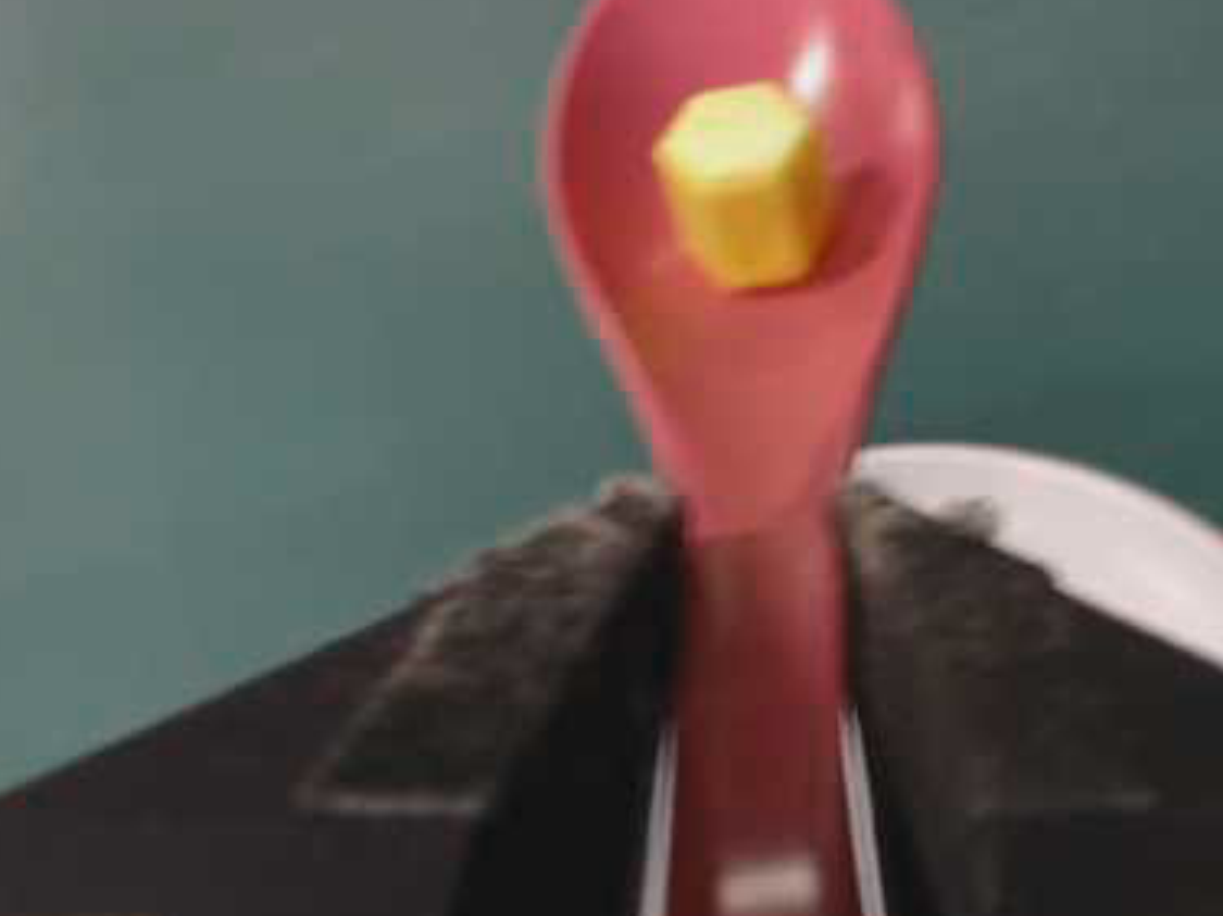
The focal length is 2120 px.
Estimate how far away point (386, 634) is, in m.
0.116
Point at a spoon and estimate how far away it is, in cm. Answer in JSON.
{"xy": [738, 285], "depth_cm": 19.7}
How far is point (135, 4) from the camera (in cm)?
54.4
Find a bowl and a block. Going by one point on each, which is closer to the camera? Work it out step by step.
Bowl: pixel (1169, 572), depth ≈ 35.9 cm
Block: pixel (738, 187), depth ≈ 18.8 cm
Comparison: 18.8 < 35.9
Closer: block
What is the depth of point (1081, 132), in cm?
48.5
